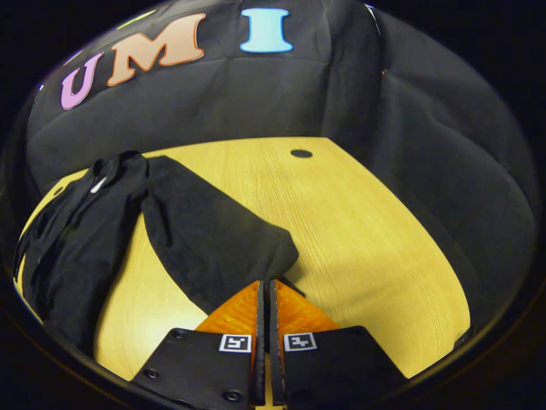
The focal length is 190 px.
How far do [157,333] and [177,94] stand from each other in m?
0.653

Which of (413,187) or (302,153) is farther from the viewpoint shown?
(413,187)

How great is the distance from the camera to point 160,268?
174 millimetres

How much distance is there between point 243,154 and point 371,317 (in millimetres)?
441

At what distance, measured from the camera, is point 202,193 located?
271 millimetres

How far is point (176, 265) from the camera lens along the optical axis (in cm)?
17.0

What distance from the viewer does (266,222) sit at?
226 mm

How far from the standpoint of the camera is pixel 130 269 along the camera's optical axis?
0.166 m

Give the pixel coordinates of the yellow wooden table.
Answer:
[358, 227]

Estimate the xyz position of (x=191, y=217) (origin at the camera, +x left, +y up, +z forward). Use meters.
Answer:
(0.106, -0.016, 0.231)

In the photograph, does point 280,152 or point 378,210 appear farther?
point 280,152

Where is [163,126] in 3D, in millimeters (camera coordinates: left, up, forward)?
(343, 301, 482)

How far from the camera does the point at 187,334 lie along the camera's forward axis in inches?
2.23

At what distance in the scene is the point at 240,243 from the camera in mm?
198

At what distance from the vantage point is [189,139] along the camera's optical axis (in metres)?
0.538

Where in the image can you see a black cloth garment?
(73,245)

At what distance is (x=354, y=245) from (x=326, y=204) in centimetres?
9.2

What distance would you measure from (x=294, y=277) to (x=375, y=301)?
9.7 cm

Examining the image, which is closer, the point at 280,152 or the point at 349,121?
the point at 280,152
